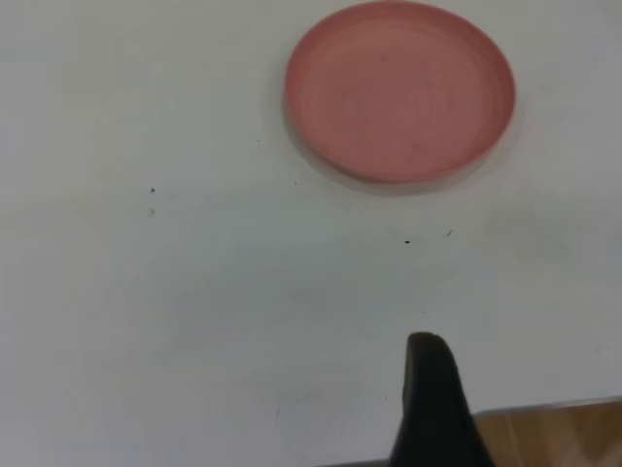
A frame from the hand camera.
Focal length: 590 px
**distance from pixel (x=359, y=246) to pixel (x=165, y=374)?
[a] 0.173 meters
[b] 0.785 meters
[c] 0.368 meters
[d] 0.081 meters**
[a]

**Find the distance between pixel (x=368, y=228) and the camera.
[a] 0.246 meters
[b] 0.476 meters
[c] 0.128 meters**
[b]

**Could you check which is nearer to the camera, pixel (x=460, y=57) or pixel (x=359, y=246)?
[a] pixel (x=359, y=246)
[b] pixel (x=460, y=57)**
[a]

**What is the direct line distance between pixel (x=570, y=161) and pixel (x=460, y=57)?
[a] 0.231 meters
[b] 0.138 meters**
[b]

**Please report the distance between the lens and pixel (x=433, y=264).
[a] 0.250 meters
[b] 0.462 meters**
[b]

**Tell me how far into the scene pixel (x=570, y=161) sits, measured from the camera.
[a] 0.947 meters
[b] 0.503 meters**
[b]

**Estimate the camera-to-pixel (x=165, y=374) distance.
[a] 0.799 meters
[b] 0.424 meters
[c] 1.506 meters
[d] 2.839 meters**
[b]

